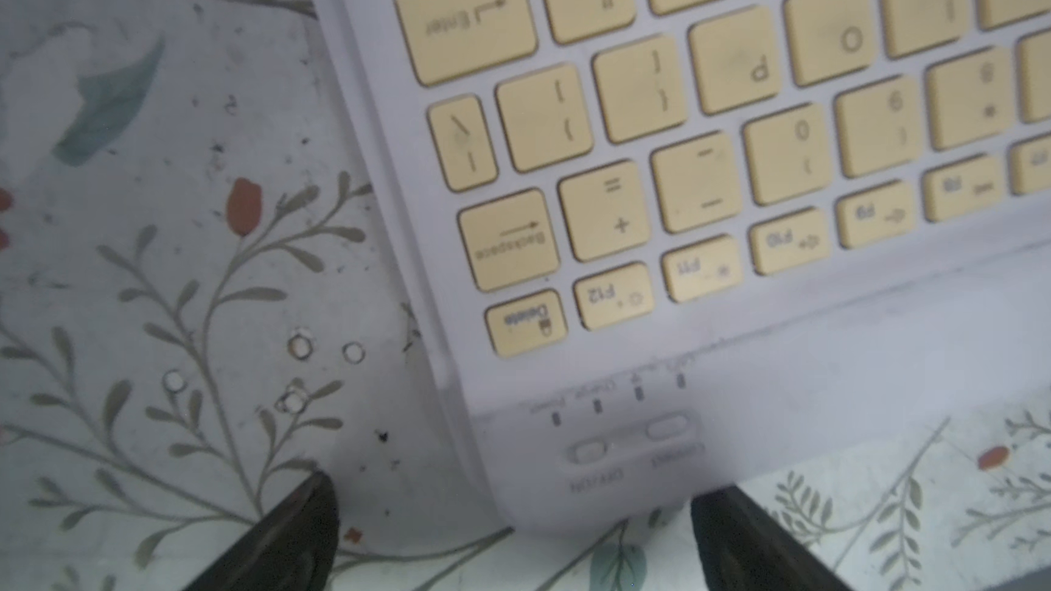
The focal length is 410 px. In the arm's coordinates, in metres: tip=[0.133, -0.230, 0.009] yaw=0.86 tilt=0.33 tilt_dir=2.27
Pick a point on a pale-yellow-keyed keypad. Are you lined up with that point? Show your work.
Pale-yellow-keyed keypad: at (788, 150)
Going straight down, the gripper lands at: (527, 494)
Offset right in the picture ≈ 0.049 m
Offset up in the picture ≈ 0.071 m
Picture right, in the arm's axes = (cos(yaw), sin(yaw)) = (cos(0.86), sin(0.86)) = (0.652, 0.758)
Picture up, in the arm's axes = (-sin(yaw), cos(yaw)) = (-0.758, 0.652)
Move = offset right * picture right + offset up * picture up = 0.049 * (0.652, 0.758) + 0.071 * (-0.758, 0.652) = (-0.022, 0.083) m
Goal = tip + move = (0.133, -0.230) + (-0.022, 0.083) = (0.111, -0.147) m
Distance to move = sqrt((-0.022)^2 + 0.083^2) = 0.086 m
Lined up (within 0.02 m)? 0.086 >= 0.02, so no
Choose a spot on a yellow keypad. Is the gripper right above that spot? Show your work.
Yellow keypad: at (540, 98)
Going straight down, the gripper lands at: (527, 494)
Offset right in the picture ≈ 0.002 m
Offset up in the picture ≈ 0.080 m
Picture right, in the arm's axes = (cos(yaw), sin(yaw)) = (cos(0.86), sin(0.86)) = (0.652, 0.758)
Picture up, in the arm's axes = (-sin(yaw), cos(yaw)) = (-0.758, 0.652)
Move = offset right * picture right + offset up * picture up = 0.002 * (0.652, 0.758) + 0.080 * (-0.758, 0.652) = (-0.059, 0.054) m
Goal = tip + move = (0.133, -0.230) + (-0.059, 0.054) = (0.074, -0.176) m
Distance to move = sqrt((-0.059)^2 + 0.054^2) = 0.080 m
Lined up (within 0.02 m)? 0.080 >= 0.02, so no
